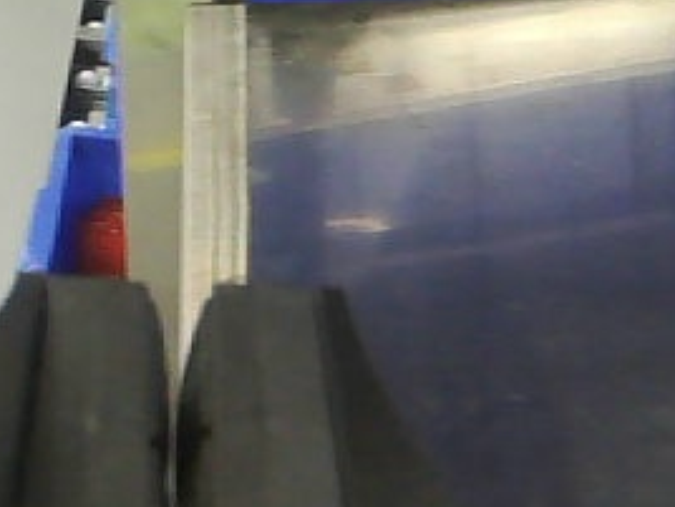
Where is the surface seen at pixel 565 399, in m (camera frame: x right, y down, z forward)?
(0.059, 0.038, 0.353)

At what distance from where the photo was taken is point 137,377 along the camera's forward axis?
10.1 cm

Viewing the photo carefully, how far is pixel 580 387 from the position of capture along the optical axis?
358mm

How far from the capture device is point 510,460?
1.094ft

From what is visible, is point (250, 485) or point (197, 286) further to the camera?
point (197, 286)

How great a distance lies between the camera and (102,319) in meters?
0.107

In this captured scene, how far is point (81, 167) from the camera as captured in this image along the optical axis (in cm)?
98.9

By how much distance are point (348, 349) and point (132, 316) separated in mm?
19

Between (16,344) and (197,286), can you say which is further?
(197,286)

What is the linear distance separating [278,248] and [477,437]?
95 millimetres

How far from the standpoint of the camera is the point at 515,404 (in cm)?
35.0

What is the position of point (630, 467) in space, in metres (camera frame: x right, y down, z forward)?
(0.071, 0.052, 0.334)

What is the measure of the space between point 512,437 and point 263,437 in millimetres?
254

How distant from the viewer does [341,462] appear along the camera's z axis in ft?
0.301

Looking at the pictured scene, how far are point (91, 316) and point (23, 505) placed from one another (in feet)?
0.085

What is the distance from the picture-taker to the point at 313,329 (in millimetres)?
107

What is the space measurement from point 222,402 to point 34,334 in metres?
0.018

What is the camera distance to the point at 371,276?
0.391 meters

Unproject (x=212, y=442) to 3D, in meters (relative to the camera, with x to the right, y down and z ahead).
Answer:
(-0.009, 0.014, 0.094)
